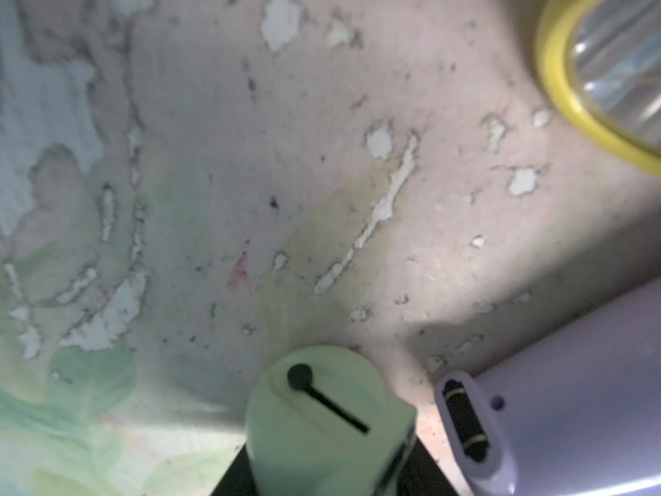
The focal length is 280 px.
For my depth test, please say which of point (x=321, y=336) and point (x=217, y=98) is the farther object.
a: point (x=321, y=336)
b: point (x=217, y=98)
a

